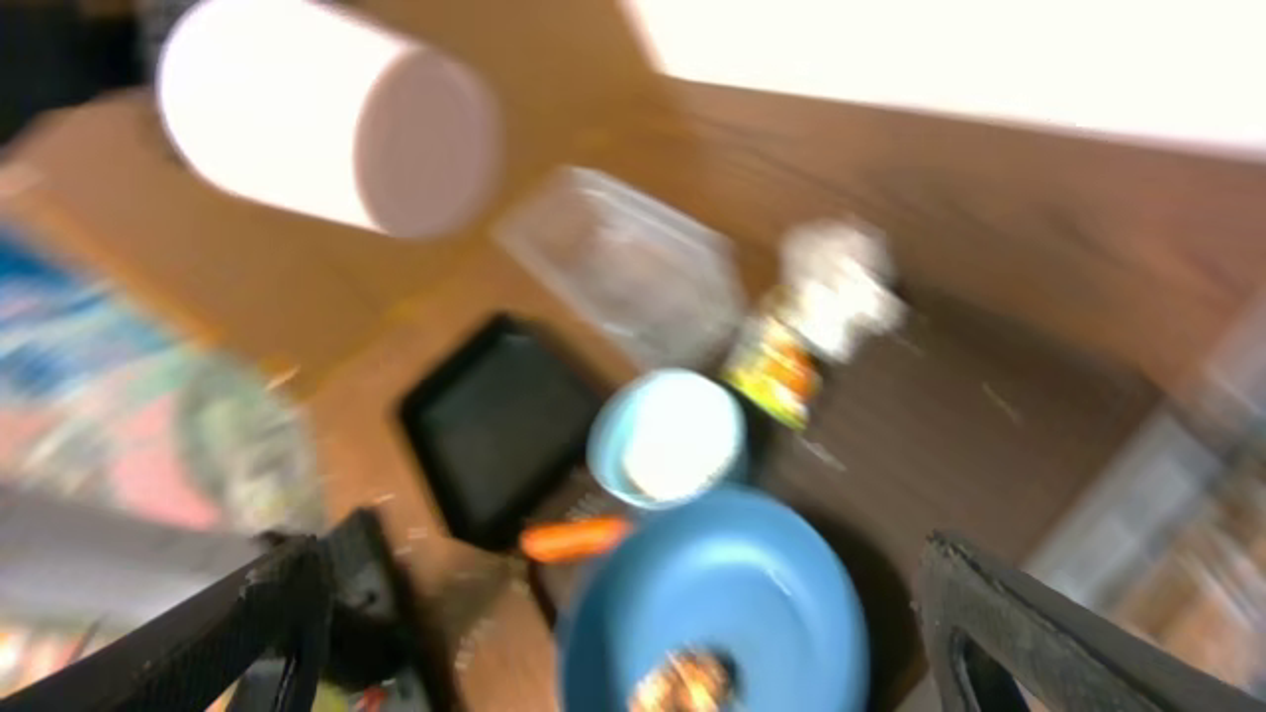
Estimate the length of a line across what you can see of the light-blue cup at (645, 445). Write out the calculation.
Actual size ≈ 13.1 cm
Opposite edges: (590, 468), (740, 408)
Apparent size = √((740 − 590)² + (468 − 408)²) = 162 px
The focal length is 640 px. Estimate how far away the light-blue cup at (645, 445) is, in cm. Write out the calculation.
Depth = focal length × actual size ÷ apparent size = 640 × 13.1 ÷ 162 = 51.8 cm
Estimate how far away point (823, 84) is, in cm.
79.3
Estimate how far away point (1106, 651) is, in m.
0.062
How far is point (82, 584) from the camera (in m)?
0.378
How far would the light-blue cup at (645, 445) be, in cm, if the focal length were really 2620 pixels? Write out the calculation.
Depth = focal length × actual size ÷ apparent size = 2620 × 13.1 ÷ 162 = 211.9 cm
